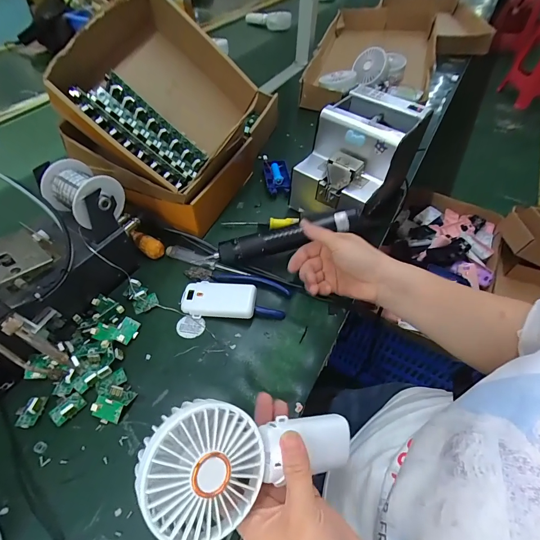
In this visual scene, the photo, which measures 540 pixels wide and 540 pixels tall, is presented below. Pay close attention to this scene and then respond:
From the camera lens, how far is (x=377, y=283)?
391 mm

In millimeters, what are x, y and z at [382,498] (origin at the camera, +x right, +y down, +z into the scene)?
(106, 215, 310)

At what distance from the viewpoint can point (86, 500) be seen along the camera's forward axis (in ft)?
0.976

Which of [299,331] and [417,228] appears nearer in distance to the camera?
[299,331]

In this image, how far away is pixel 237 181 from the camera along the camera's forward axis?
24.60 inches

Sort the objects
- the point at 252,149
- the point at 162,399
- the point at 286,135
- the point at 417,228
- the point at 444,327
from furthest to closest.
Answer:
1. the point at 417,228
2. the point at 286,135
3. the point at 252,149
4. the point at 444,327
5. the point at 162,399

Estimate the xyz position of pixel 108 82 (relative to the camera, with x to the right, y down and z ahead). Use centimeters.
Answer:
(-21.1, -24.5, 42.9)

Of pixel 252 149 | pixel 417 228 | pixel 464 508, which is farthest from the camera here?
pixel 417 228

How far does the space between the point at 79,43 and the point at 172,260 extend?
0.283 m

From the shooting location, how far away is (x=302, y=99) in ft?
2.491

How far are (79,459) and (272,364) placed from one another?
8.37 inches

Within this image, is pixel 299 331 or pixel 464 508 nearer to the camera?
pixel 464 508

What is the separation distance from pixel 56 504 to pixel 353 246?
390 millimetres

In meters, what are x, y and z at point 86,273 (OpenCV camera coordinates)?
(-0.234, 0.004, 0.420)

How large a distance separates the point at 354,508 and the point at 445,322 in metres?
0.228

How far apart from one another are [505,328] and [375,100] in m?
0.365

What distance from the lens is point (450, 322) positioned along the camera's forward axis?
39.8cm

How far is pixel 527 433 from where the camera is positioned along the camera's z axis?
21.3cm

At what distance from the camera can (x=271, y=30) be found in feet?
3.833

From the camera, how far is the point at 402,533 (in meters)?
0.246

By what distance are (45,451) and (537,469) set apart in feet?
1.330

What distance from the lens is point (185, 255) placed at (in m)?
0.468

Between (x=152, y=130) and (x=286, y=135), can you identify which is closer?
(x=152, y=130)
